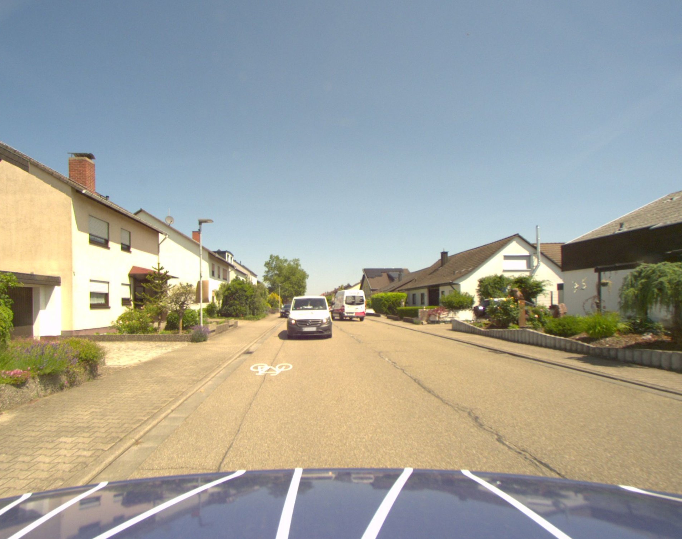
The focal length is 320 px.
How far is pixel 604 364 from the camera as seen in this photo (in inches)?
355

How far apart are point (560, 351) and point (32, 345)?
539 inches

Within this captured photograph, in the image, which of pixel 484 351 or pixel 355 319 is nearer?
pixel 484 351

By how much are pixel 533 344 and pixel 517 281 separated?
12780mm

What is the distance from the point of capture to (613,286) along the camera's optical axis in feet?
50.8

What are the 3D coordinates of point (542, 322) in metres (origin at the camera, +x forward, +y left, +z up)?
(14.16, -7.99, -2.26)

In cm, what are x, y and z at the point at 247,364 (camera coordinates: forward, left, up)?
(848, 262, -262)

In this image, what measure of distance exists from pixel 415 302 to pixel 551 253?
13498mm

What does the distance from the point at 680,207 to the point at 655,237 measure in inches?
143

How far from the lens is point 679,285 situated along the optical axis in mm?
7807

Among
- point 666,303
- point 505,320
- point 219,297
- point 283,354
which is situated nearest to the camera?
point 666,303

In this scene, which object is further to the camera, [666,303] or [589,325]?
[589,325]

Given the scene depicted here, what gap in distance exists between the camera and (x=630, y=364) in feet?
28.2

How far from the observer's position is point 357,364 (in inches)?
330

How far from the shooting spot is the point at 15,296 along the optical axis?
10.1m

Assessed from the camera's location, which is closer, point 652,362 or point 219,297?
point 652,362

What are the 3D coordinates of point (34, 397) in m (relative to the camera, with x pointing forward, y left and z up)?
(4.25, 4.74, -1.95)

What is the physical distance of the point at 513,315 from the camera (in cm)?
1484

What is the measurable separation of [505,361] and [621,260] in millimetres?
9249

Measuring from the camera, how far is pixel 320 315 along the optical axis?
14.3 m

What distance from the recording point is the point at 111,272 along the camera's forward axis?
14.2 m

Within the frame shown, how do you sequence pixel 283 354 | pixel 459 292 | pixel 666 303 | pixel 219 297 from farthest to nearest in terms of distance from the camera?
pixel 219 297 → pixel 459 292 → pixel 283 354 → pixel 666 303

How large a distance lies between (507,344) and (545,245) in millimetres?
24218
